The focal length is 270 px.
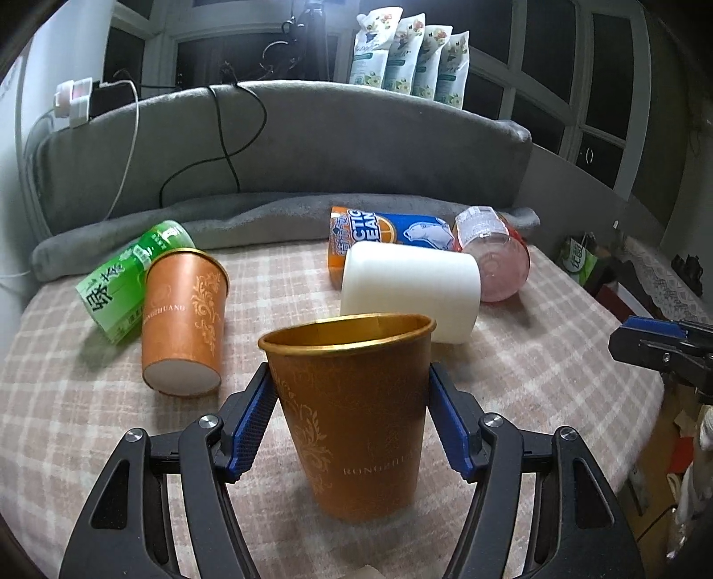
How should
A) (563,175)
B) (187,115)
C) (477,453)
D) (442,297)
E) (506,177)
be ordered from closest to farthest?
1. (477,453)
2. (442,297)
3. (187,115)
4. (506,177)
5. (563,175)

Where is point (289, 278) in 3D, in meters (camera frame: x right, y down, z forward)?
(-0.063, -0.018, 0.271)

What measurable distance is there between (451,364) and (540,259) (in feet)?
1.044

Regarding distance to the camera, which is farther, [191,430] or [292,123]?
[292,123]

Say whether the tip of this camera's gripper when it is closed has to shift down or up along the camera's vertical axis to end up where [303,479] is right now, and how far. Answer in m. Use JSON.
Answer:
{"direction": "down", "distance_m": 0.067}

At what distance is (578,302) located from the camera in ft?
0.977

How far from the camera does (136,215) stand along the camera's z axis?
0.254m

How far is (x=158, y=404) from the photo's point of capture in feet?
0.470

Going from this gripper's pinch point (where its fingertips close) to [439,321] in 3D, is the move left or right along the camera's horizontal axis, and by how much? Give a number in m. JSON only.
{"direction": "right", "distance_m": 0.061}

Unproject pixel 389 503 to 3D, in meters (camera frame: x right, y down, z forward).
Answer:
(0.017, 0.092, 0.096)

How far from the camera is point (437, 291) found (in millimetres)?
177

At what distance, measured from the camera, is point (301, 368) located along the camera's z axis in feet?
0.271

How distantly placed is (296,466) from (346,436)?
7.5 centimetres

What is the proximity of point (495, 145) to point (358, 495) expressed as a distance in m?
0.491

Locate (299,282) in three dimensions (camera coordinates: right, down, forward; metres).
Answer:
(-0.051, -0.014, 0.268)

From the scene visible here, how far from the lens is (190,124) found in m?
0.234

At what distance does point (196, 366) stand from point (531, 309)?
0.331 m

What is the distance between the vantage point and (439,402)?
0.309 feet

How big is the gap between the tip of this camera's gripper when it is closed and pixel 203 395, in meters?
0.109

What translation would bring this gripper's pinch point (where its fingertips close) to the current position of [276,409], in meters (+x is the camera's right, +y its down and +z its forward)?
(-0.048, 0.038, 0.031)

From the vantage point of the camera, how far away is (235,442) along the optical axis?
0.222ft

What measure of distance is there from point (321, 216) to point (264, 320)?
15.6cm

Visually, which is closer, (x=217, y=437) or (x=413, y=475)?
(x=217, y=437)

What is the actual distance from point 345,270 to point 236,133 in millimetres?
229

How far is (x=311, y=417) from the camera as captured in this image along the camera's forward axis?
0.282 ft

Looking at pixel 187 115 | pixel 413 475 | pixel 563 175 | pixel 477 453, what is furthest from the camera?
pixel 563 175

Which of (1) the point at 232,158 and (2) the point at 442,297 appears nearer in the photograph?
(2) the point at 442,297
